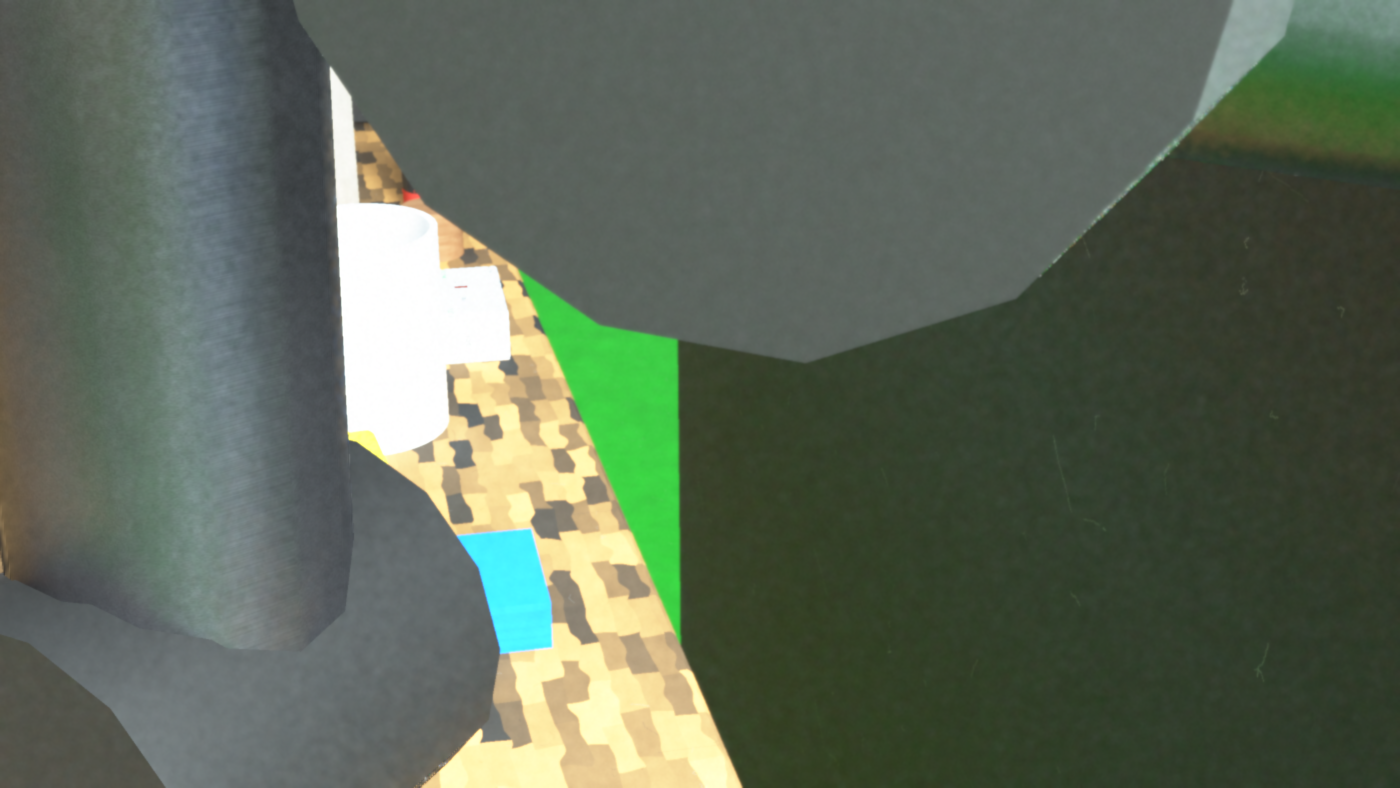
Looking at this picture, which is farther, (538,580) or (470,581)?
(538,580)

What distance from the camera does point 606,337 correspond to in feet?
11.275

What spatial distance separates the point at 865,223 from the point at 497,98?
4.3 cm

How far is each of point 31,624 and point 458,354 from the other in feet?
1.997

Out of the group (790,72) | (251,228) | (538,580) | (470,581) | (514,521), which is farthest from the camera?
(514,521)

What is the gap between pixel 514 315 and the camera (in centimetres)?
109.7

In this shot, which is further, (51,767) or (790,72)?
(51,767)

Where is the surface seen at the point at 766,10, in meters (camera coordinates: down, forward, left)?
(-0.036, 0.183, -0.006)

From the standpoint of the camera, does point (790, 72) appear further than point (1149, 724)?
No

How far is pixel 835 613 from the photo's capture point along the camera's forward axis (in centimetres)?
138.2

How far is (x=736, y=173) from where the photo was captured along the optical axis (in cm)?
19.1

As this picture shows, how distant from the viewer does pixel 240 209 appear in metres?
0.404

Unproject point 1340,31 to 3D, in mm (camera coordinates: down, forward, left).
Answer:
(-37, 195, -65)

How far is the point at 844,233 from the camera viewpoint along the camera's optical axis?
0.614 ft

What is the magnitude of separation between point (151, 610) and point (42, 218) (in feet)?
0.306

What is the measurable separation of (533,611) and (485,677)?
24.1cm

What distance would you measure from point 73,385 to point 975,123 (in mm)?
283

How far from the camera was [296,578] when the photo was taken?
1.465ft

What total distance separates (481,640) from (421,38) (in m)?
0.323

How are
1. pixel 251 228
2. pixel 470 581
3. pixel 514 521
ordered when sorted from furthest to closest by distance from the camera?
1. pixel 514 521
2. pixel 470 581
3. pixel 251 228

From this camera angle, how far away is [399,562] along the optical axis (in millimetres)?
489

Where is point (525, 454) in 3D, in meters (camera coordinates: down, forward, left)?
(0.029, 0.926, 0.084)

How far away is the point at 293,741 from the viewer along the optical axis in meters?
0.445
